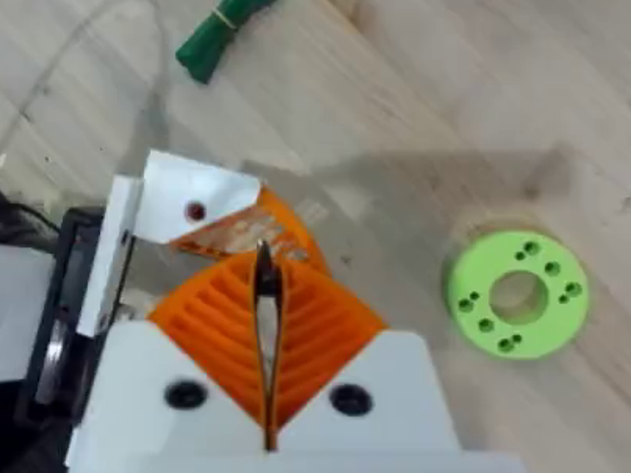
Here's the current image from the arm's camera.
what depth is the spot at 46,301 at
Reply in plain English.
In this image, the depth of the spot at 46,301 is roughly 242 mm.
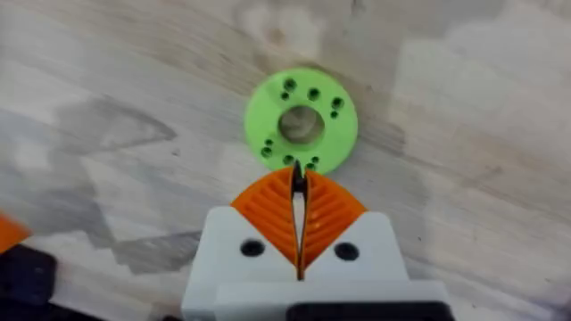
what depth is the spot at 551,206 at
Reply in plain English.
In this image, the depth of the spot at 551,206 is roughly 294 mm.
